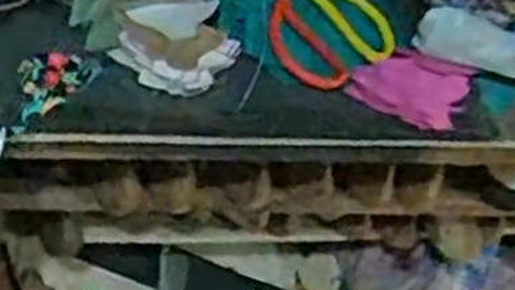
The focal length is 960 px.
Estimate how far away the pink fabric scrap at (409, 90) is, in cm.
90.2
